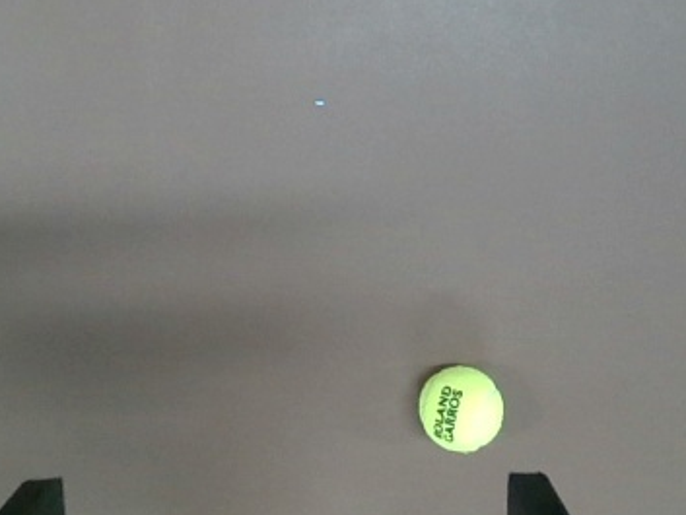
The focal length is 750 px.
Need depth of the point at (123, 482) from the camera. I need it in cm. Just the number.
68.4
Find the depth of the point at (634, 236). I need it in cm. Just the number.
63.6
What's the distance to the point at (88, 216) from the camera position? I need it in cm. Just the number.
62.9
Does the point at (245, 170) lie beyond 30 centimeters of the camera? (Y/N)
Y
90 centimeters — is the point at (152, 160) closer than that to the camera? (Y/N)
Y
